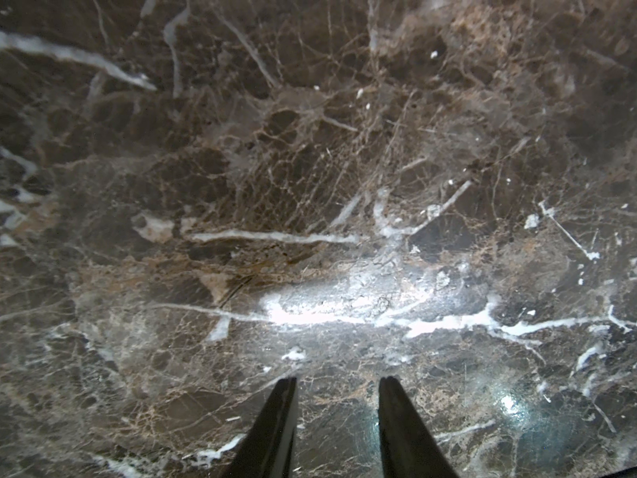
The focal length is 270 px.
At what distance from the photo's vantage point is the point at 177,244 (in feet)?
0.43

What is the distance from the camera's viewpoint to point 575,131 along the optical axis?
140 mm

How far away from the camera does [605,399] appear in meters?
0.19

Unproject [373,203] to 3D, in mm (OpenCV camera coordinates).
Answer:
(29, -17, 136)

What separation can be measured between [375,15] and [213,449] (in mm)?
226

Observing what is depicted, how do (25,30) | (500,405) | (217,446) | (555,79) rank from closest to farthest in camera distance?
1. (25,30)
2. (555,79)
3. (217,446)
4. (500,405)

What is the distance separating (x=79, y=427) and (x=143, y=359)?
0.156ft

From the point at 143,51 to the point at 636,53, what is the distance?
24.7 cm

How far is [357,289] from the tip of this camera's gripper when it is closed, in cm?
5.9

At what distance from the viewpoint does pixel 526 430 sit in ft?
0.62

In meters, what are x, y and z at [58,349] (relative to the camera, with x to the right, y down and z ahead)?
(-0.121, 0.049, 0.135)

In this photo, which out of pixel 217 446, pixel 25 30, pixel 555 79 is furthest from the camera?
pixel 217 446

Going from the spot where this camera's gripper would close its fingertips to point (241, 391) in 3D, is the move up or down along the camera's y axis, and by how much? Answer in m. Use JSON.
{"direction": "down", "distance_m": 0.029}

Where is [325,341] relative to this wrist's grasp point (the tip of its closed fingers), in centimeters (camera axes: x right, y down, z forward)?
(-0.3, 0.3, 5.6)

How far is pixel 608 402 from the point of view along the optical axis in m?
0.19

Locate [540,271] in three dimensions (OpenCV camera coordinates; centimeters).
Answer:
(13.9, 1.9, 15.8)

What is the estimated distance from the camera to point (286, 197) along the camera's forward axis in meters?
0.13

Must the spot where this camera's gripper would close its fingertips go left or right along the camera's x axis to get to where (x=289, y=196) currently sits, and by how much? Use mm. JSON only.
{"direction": "left", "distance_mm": 21}

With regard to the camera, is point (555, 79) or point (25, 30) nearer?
point (25, 30)

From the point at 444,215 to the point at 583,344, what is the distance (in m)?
0.15

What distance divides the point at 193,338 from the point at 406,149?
14.0 cm

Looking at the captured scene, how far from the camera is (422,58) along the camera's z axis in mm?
124

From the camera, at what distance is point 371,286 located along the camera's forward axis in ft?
0.48

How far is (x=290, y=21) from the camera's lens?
11.5 cm

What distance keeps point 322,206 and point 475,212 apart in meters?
0.09

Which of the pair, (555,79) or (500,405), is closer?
(555,79)
